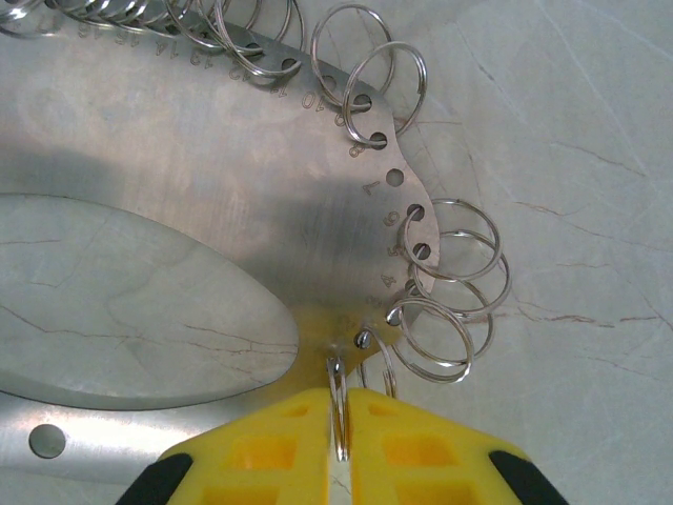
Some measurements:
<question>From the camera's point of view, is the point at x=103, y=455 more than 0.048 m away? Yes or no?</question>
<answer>yes</answer>
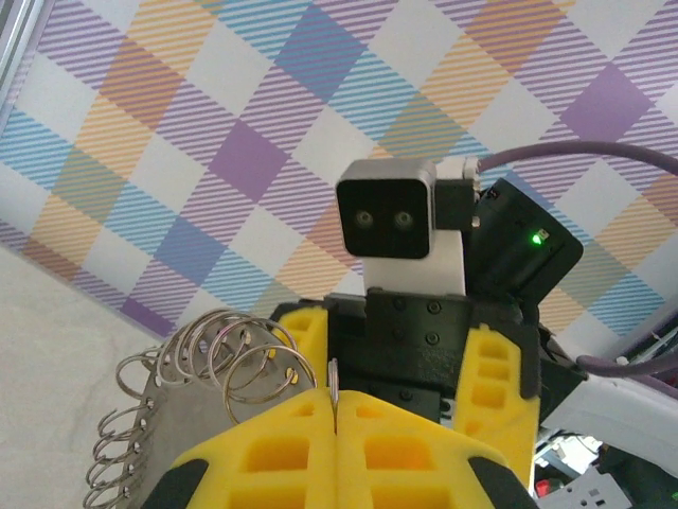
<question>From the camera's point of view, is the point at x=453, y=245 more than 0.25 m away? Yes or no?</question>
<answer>no</answer>
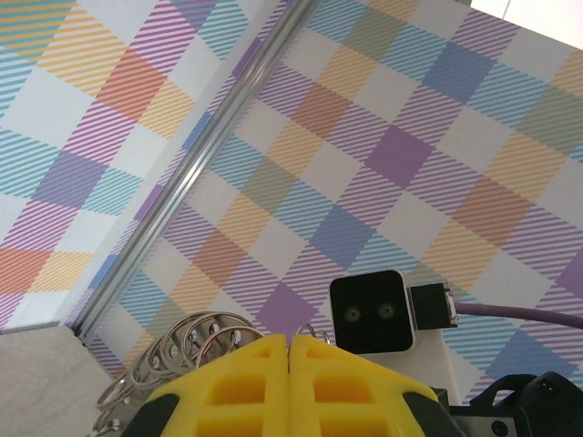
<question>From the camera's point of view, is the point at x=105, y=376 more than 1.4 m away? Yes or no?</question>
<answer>no</answer>
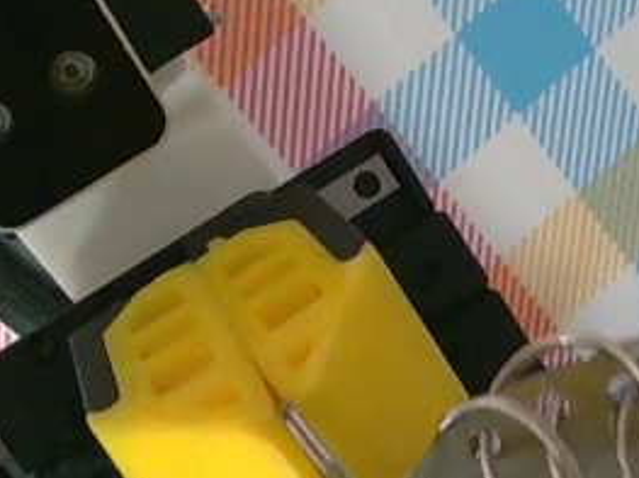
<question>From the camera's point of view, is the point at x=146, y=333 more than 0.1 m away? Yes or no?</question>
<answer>yes</answer>
